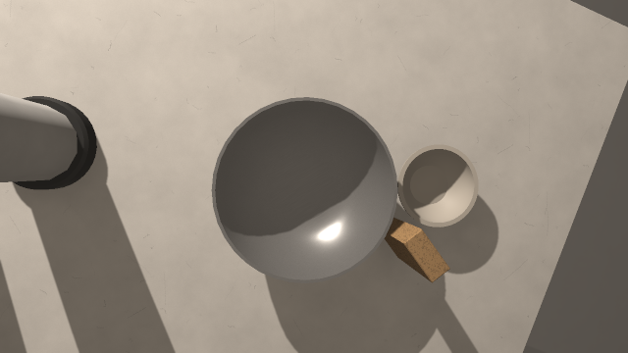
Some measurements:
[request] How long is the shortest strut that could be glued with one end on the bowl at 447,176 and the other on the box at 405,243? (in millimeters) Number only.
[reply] 11
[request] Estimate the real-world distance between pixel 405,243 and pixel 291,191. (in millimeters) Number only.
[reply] 136
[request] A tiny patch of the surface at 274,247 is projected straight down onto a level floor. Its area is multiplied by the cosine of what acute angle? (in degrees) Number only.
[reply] 52
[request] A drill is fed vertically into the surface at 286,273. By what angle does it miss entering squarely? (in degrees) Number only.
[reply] 74
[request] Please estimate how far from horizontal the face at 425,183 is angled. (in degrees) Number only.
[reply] 0
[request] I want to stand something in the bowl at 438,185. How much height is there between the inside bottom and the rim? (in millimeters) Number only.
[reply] 26
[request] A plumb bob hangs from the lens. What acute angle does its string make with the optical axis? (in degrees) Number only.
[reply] 5
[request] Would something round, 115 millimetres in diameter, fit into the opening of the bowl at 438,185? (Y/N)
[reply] N
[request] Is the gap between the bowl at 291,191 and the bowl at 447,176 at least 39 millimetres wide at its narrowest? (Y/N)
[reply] N
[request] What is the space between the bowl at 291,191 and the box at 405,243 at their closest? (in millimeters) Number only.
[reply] 5
